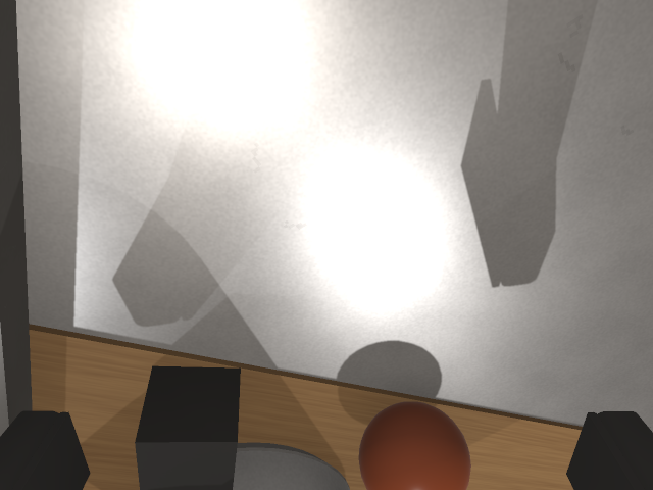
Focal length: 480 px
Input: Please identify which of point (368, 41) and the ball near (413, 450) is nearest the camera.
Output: point (368, 41)
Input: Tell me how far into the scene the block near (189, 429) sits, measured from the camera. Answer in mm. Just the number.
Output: 102
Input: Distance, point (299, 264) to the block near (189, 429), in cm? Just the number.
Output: 4.2
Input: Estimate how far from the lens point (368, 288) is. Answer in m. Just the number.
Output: 0.109
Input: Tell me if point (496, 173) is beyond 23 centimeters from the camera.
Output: No.
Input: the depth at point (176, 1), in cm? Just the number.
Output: 7.1
